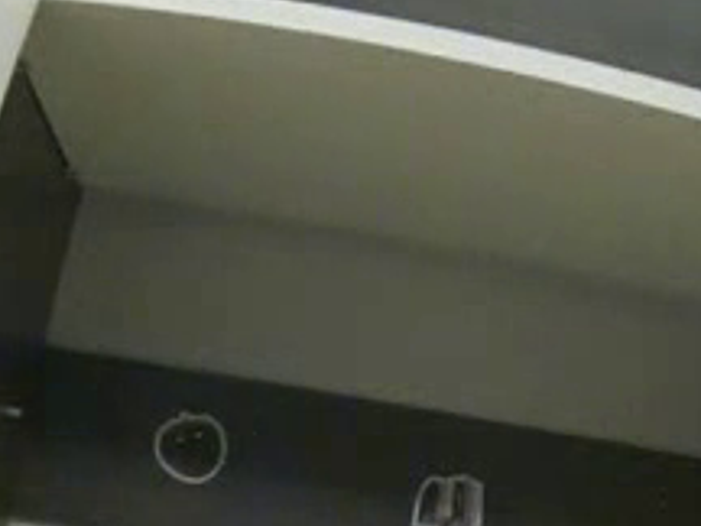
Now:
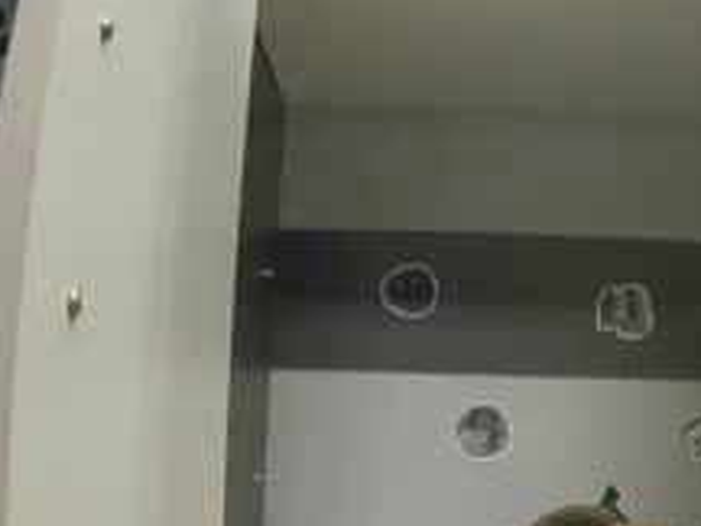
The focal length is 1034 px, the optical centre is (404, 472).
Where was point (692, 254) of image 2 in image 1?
[548, 446]
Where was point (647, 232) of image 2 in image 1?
[497, 409]
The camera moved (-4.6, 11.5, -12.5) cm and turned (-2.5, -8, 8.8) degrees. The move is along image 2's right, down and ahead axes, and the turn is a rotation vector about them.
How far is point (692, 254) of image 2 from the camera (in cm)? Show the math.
Same point in image 1: (548, 446)
Lens distortion: too large to triangulate
Depth by eye ≈ 72.0 cm
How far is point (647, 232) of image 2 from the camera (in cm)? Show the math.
Same point in image 1: (497, 409)
Lens distortion: too large to triangulate
Depth by eye ≈ 72.2 cm
